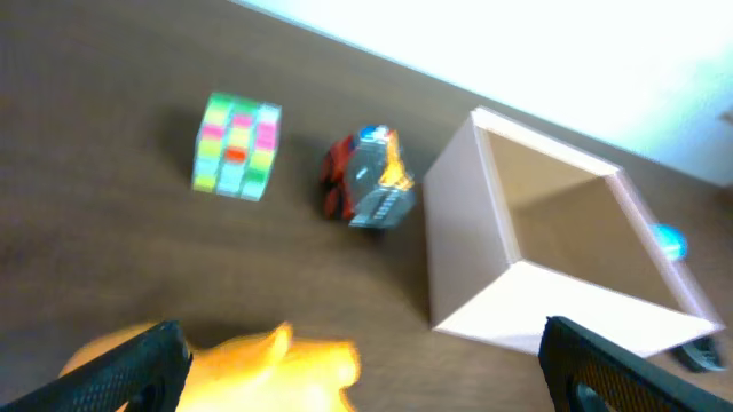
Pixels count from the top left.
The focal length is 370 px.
If the gripper shifted slightly right, as seen from its camera, would its distance to the multicoloured puzzle cube at (241, 125) become larger or smaller?
larger
Would the yellow toy animal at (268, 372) need a longer hook than the multicoloured puzzle cube at (241, 125) to pull it in to the camera?
no
Would rotating the camera to the right push the multicoloured puzzle cube at (241, 125) further from the centre of view?
yes
When listing objects in order starting from the image's right edge, does the yellow toy animal come after or before the gripper?
after
In a depth image where larger numbers mean farther from the camera, which would have the smaller value, the yellow toy animal or the multicoloured puzzle cube at (241, 125)?
the yellow toy animal
